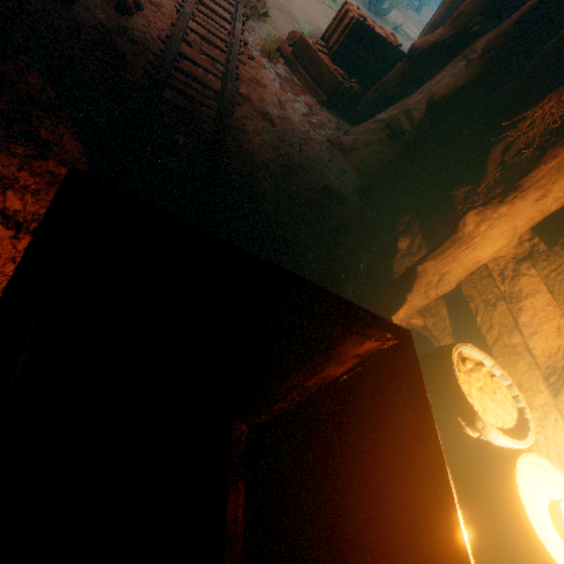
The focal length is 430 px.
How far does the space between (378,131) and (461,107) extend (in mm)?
1363

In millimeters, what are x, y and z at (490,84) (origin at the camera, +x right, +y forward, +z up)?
(2010, 4700, 1919)

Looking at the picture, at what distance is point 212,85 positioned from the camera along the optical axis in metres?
4.99

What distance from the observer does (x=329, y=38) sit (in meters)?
6.88

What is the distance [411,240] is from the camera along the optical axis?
17.4 feet

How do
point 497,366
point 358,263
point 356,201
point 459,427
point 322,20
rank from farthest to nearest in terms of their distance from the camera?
point 322,20 > point 356,201 > point 358,263 > point 497,366 > point 459,427

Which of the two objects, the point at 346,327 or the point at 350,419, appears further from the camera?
the point at 350,419

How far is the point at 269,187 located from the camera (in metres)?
4.47

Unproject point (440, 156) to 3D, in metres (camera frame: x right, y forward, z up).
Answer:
(1.78, 5.33, 1.40)

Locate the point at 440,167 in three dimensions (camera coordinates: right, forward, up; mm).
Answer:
(1787, 5353, 1288)

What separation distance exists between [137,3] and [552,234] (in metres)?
4.80

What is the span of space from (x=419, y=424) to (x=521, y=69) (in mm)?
4591

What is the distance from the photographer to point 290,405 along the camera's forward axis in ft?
5.08

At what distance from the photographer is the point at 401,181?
5.35 meters

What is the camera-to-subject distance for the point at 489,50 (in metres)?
4.64

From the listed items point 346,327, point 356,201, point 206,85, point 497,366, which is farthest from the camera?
point 356,201

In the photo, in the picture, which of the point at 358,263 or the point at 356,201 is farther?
the point at 356,201

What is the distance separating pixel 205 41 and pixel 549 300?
4.51 m

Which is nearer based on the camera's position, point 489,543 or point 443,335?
point 489,543

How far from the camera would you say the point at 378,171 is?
17.9 feet

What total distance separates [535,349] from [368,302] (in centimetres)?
140

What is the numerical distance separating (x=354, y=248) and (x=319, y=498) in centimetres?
368

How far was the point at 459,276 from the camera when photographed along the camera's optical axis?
3776mm
